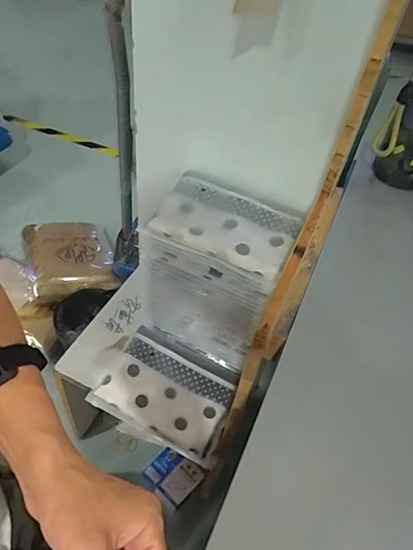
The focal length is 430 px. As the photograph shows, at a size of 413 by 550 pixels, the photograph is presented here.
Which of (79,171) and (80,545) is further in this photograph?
(79,171)

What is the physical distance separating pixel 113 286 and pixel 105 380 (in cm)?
48.6

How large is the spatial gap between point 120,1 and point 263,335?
56.3 cm

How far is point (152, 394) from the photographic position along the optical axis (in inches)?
28.65

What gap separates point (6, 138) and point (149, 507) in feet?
5.110

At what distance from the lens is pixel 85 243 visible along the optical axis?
1.284 m

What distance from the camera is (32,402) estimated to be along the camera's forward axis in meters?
0.334

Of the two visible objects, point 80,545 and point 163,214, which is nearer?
point 80,545

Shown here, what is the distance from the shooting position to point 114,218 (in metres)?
1.575

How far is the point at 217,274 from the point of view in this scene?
0.650 metres

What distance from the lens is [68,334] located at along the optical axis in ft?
3.359

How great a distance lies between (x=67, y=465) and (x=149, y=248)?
0.398 m

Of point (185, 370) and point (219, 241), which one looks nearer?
point (219, 241)

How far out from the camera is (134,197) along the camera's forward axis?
1.057 m

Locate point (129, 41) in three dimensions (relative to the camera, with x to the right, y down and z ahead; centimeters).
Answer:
(-12.3, -37.2, 68.6)

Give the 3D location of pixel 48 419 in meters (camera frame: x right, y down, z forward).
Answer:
(-0.122, 0.112, 0.333)

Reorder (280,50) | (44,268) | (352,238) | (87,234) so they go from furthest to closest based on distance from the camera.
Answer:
(87,234) > (44,268) > (352,238) > (280,50)

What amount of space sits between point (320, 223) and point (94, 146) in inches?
55.34

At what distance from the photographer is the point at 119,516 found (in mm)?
302

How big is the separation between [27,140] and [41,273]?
0.914 m

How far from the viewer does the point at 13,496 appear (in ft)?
1.452

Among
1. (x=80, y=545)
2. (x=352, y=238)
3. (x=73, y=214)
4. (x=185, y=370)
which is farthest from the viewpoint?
(x=73, y=214)

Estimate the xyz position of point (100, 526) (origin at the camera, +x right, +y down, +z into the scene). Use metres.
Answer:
(-0.072, 0.170, 0.291)
